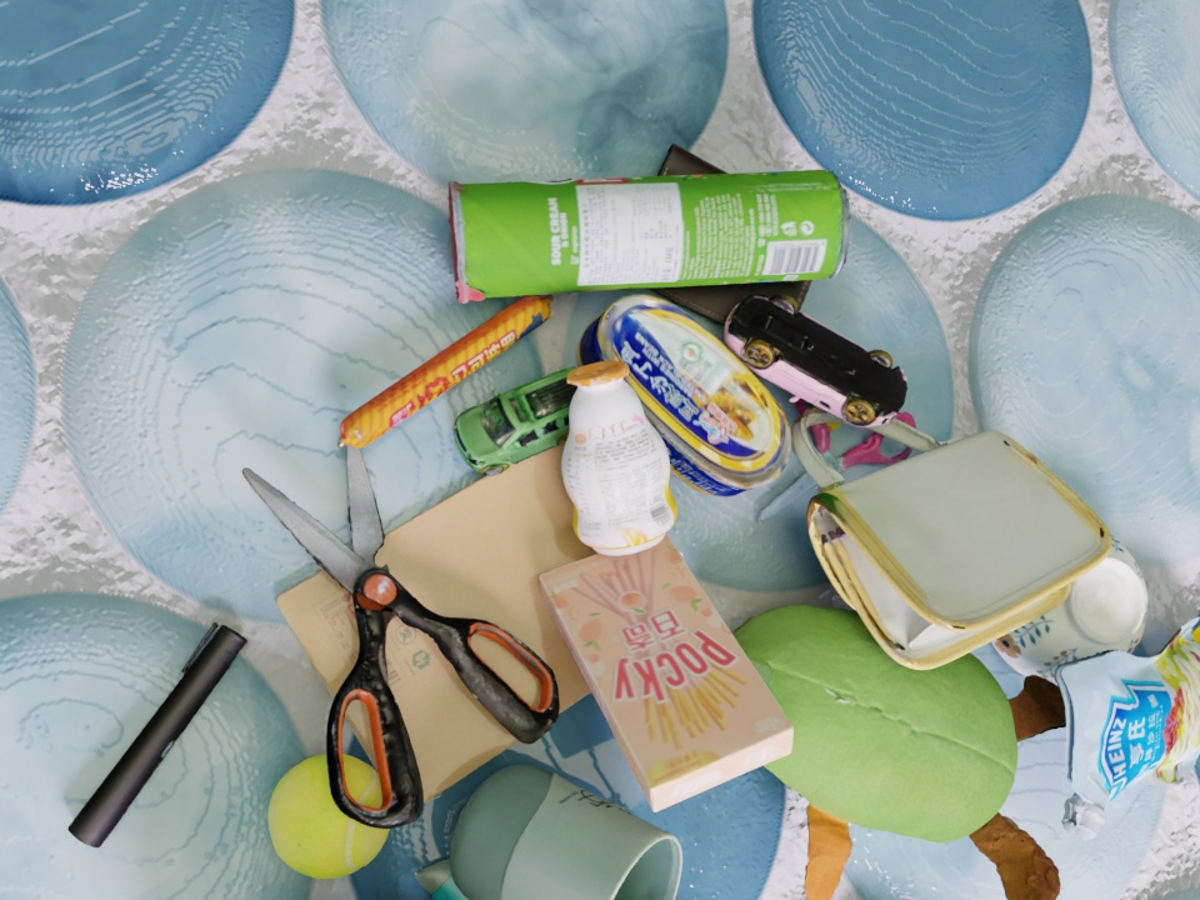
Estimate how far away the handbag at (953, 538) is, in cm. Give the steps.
Opposite edges: (809, 538), (1112, 538)
Real size ≈ 18.7 cm
Apparent size = 1112 − 809 = 303 px
Focal length ≈ 1150 px
Depth = focal length × real size / apparent size = 1150 × 18.7 / 303 = 71.0 cm
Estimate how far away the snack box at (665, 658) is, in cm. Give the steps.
Opposite edges: (593, 554), (714, 788)
Real size ≈ 14.7 cm
Apparent size = √((714 − 593)² + (788 − 554)²) = 263 px
Depth = focal length × real size / apparent size = 1150 × 14.7 / 263 = 64.3 cm
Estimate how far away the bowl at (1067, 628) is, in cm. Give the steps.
Opposite edges: (1015, 672), (1140, 571)
Real size ≈ 10.6 cm
Apparent size = √((1140 − 1015)² + (672 − 571)²) = 161 px
Depth = focal length × real size / apparent size = 1150 × 10.6 / 161 = 75.7 cm
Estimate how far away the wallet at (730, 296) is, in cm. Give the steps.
Opposite edges: (670, 146), (798, 309)
Real size ≈ 13.6 cm
Apparent size = √((798 − 670)² + (309 − 146)²) = 207 px
Depth = focal length × real size / apparent size = 1150 × 13.6 / 207 = 75.6 cm
